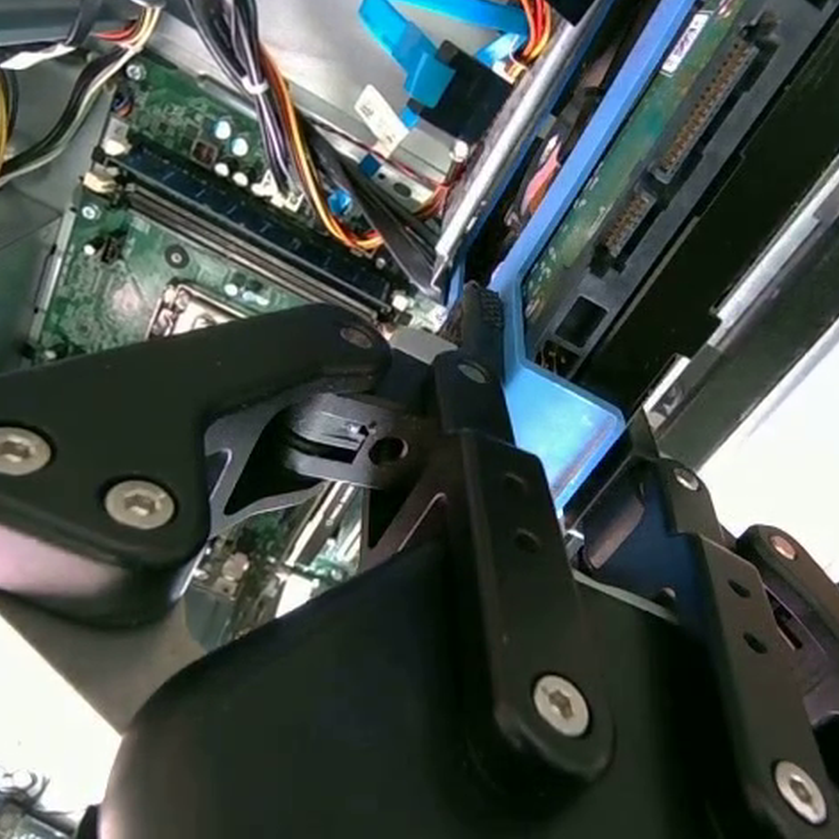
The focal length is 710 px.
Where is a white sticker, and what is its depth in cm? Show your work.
Pixel: (374, 109)
Edge pixels: (360, 97), (397, 147)
Size in pixels = sqrt((397 - 360)**2 + (147 - 97)**2) = 62 px
True size ~ 2.4 cm
Distance = focal length * true size / size in pixels = 710 * 2.4 / 62 = 27.5 cm
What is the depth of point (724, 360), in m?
0.206
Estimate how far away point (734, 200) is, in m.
0.142
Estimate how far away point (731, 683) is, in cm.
7.8
